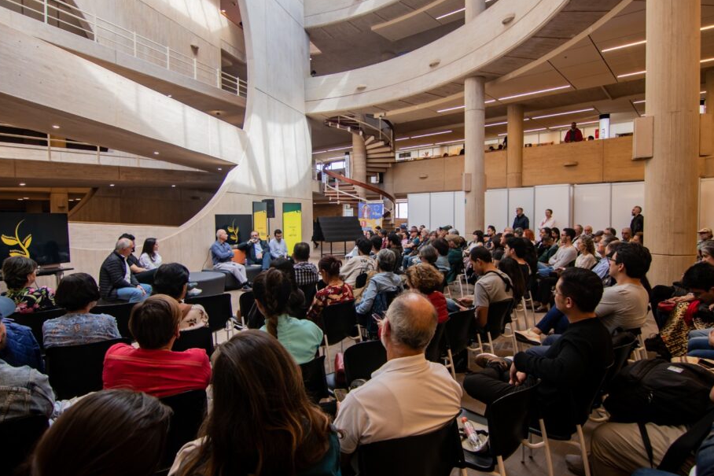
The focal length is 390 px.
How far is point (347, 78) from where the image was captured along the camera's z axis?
44.1 feet

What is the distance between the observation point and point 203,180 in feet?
47.5

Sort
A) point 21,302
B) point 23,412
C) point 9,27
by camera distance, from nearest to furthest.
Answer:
1. point 23,412
2. point 21,302
3. point 9,27

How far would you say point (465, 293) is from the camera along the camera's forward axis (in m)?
7.55

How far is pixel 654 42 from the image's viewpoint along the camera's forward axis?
4.31 metres

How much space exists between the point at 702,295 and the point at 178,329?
327cm

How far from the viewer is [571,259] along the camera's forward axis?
238 inches

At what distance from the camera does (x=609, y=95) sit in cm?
1210

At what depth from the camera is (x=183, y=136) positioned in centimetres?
927

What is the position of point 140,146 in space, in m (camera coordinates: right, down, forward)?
(-5.17, -2.18, 9.36)

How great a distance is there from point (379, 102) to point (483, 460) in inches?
485

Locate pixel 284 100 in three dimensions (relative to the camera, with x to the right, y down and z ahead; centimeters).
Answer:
(-238, -453, 1276)

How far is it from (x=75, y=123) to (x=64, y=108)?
84 cm

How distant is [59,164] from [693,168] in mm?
14360

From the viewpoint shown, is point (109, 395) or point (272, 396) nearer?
point (109, 395)

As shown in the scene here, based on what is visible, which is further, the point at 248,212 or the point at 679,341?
the point at 248,212

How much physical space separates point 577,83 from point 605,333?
10.8m

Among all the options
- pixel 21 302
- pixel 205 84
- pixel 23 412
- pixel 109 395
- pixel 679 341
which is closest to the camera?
pixel 109 395

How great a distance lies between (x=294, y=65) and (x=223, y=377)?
1395 centimetres

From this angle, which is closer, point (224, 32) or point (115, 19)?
point (115, 19)

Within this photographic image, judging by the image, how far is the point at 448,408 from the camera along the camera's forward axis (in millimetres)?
1555

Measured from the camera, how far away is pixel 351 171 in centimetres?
1790

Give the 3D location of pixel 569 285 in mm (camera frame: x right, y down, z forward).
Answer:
(1144, 258, 2041)
